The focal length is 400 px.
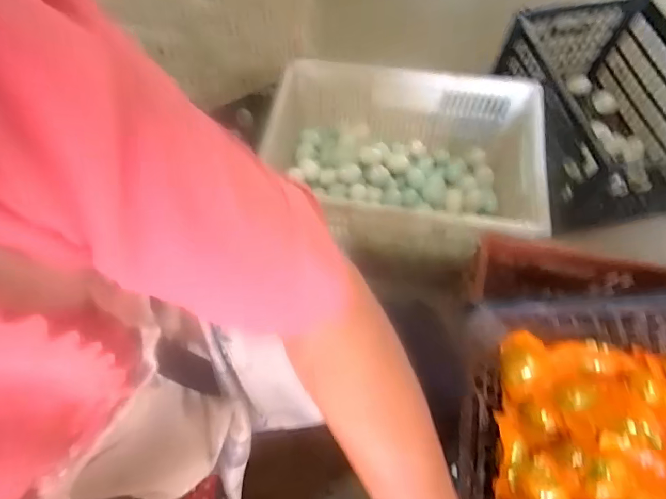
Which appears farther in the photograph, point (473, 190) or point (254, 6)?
point (473, 190)

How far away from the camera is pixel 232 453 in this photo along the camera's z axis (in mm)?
480

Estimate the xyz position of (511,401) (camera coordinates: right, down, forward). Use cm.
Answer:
(24.6, 20.9, 55.6)

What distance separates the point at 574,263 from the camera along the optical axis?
0.64m

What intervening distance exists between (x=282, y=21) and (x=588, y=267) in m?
0.67

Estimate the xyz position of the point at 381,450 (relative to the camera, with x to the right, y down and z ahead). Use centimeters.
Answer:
(3.1, 12.9, 25.9)

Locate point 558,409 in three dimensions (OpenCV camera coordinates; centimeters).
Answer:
(29.6, 21.0, 52.9)

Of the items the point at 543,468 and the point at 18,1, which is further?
the point at 543,468

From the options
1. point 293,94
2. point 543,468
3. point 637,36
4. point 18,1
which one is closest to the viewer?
point 18,1

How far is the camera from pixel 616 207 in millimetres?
927

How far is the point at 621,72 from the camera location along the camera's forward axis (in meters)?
0.96

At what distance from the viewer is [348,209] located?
0.67 m

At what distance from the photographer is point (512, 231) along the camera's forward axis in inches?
24.61

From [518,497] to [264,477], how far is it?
0.45 meters

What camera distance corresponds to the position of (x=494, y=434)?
0.53 metres

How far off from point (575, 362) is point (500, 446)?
0.15 metres

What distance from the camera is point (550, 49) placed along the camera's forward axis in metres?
0.95

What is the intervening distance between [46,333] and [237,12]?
2.342 ft

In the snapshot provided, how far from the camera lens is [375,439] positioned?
26.2 centimetres

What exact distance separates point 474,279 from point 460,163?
0.32 metres

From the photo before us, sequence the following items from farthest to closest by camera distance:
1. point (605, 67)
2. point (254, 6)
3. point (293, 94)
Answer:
point (605, 67) → point (293, 94) → point (254, 6)

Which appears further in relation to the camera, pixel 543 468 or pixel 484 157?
pixel 484 157

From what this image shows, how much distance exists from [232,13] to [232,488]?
0.74 metres
